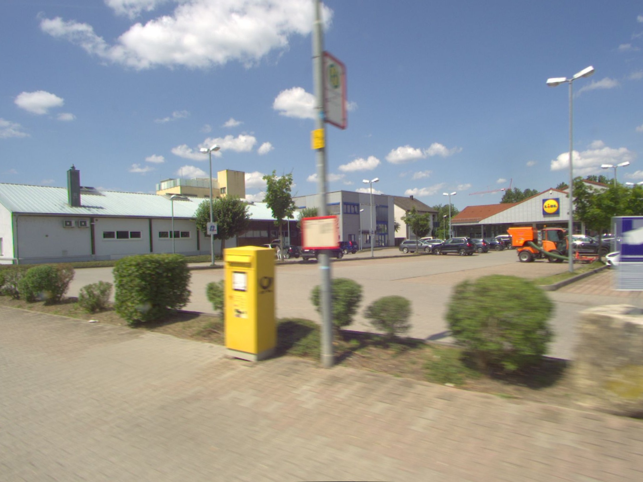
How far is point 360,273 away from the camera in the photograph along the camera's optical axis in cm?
1837

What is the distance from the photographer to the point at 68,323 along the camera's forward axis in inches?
314

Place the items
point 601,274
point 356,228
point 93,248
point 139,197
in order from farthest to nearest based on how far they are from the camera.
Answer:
point 356,228, point 139,197, point 93,248, point 601,274

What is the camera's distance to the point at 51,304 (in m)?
9.59

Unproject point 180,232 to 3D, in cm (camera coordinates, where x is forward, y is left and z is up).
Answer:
(4150, 1445, 84)

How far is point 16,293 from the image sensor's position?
1091 cm

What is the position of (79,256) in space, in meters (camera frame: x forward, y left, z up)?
(34.75, 20.51, -1.27)

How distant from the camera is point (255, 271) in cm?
466

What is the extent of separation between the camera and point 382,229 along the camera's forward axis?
2806 inches

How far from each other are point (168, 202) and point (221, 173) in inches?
1116

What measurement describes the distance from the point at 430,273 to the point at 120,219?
100ft

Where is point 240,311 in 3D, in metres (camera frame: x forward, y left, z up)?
(4.79, 0.97, -0.82)

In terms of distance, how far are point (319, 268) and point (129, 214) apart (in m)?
24.2

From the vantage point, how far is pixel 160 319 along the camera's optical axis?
702 cm

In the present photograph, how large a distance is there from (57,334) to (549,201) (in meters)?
54.8

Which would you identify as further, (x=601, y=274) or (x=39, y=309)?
(x=601, y=274)

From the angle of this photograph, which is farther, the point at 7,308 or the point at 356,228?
the point at 356,228

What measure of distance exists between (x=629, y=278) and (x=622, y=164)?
28446 millimetres

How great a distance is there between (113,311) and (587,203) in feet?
68.7

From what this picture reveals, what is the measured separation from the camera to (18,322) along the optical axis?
8.35m

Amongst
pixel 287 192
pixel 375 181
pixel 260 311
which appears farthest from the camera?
pixel 375 181

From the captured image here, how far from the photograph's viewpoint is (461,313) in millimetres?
3746

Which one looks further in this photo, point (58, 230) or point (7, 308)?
point (58, 230)
